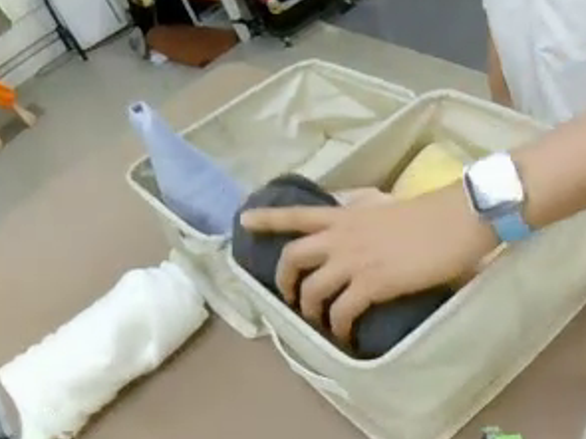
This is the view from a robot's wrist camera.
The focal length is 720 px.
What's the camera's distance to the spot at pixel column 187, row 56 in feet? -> 11.6
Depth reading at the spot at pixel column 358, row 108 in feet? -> 2.9
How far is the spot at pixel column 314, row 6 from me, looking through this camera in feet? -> 11.0
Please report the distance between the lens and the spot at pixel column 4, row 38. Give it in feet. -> 13.6
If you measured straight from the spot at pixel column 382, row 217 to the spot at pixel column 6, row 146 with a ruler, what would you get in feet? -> 11.9
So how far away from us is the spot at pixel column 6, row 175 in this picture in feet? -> 11.3
